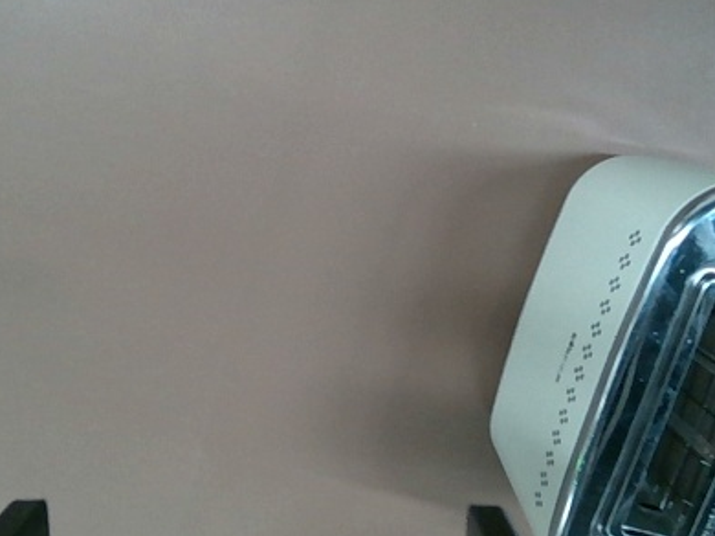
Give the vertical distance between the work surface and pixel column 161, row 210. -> Its height is 0.0cm.
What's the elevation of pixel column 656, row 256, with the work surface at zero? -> It's 17.3cm up.
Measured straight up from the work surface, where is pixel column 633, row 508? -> Its height is 16.9cm.
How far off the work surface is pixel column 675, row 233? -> It's 17.5cm up.
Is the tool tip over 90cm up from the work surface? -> No.
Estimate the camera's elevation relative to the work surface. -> The camera is at 51.4cm.
